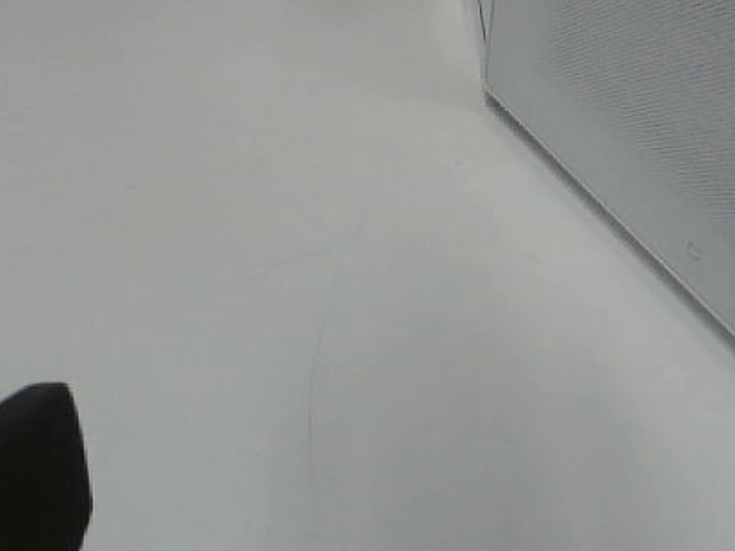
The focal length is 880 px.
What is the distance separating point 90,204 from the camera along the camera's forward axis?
49.8cm

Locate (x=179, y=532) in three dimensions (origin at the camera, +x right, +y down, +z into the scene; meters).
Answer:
(-0.077, 0.105, 0.383)

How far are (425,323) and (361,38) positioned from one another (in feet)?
0.78

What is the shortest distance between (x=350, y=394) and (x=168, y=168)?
184mm

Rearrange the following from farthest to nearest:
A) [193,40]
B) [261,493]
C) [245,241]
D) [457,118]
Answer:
1. [193,40]
2. [457,118]
3. [245,241]
4. [261,493]

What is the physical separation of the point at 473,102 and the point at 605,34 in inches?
5.74

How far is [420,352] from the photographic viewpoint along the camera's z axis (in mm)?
433

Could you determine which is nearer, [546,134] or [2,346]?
[2,346]

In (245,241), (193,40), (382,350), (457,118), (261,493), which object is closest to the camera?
(261,493)

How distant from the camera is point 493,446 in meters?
0.40

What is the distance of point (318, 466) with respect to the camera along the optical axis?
398mm

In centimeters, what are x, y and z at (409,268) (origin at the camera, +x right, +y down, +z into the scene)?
(2.2, -0.4, 46.5)

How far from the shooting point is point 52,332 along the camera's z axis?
0.45 metres

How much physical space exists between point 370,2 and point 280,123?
137 millimetres

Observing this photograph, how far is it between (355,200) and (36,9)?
282 mm

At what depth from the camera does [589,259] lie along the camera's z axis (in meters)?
0.47

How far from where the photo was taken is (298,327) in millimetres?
444

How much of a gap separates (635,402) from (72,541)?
33.4cm

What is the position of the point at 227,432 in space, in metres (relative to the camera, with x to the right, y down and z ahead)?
(-0.062, 0.070, 0.410)

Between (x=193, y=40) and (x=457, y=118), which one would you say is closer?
(x=457, y=118)

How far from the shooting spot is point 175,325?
0.45 metres

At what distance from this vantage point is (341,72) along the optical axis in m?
0.56

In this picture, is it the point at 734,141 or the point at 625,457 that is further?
the point at 625,457
